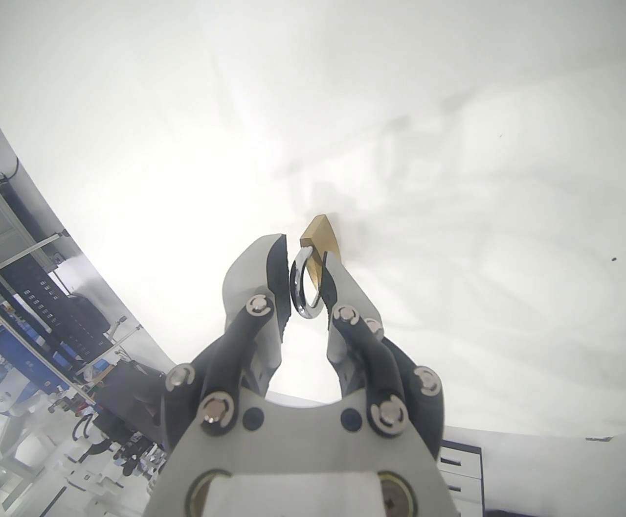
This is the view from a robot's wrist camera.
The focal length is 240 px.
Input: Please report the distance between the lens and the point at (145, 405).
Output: ~2.84 m
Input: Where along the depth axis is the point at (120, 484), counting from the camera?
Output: ~2.70 m
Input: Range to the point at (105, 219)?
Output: ~0.25 m
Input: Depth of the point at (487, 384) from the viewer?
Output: ~0.19 m
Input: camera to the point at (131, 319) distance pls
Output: ~2.36 m
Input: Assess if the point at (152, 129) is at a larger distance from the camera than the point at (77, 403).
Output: nope
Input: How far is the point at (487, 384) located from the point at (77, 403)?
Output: ~3.80 m
